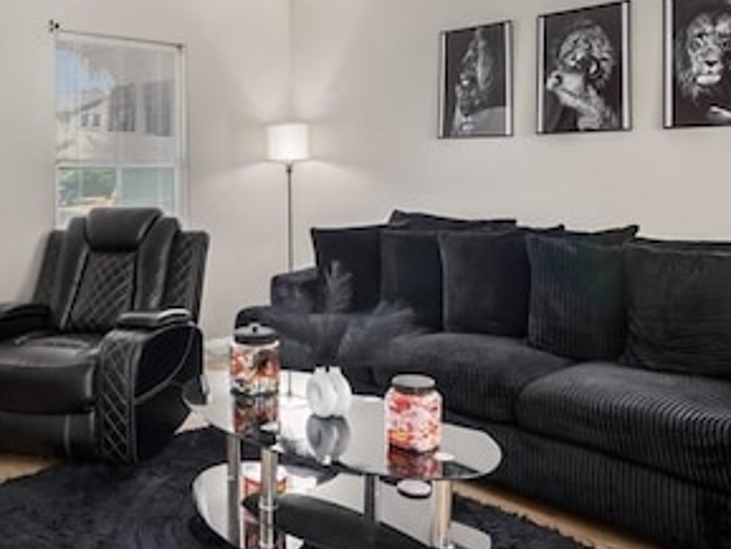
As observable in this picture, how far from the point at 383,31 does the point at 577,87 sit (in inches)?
53.3

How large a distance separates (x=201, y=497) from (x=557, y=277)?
1.70 meters

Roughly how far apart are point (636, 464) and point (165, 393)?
1831 mm

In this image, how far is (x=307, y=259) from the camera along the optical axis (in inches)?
212

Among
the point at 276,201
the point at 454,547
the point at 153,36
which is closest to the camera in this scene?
the point at 454,547

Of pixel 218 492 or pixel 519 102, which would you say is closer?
pixel 218 492

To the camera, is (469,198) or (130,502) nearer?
(130,502)

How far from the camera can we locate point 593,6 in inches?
154

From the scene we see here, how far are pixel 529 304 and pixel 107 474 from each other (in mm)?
1922

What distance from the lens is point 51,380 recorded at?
3.00 m

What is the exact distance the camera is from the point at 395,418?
2248 millimetres

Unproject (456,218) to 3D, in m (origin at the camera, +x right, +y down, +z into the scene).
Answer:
(0.49, -0.34, 4.45)

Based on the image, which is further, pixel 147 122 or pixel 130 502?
pixel 147 122

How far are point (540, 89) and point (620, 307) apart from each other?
1.41 meters

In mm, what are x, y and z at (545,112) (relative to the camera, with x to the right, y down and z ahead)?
(920, -872, 4127)

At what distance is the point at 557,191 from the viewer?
415 centimetres

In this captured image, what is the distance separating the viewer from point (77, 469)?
3.05 metres

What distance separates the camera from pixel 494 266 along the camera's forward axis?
357cm

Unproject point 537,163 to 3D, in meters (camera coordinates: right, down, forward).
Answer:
(0.89, -0.61, 4.20)

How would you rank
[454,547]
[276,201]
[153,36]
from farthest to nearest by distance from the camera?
[276,201]
[153,36]
[454,547]

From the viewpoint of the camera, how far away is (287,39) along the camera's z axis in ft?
17.5

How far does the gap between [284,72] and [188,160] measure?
1092 millimetres

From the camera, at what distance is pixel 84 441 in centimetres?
306
